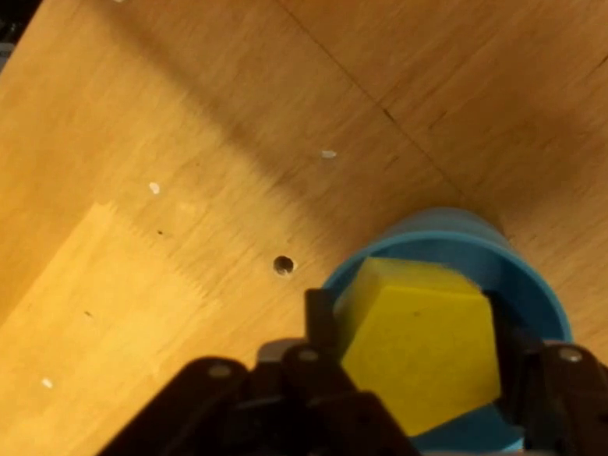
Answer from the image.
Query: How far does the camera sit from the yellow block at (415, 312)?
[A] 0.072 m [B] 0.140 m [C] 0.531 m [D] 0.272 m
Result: B
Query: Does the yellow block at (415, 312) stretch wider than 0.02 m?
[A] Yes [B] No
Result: A
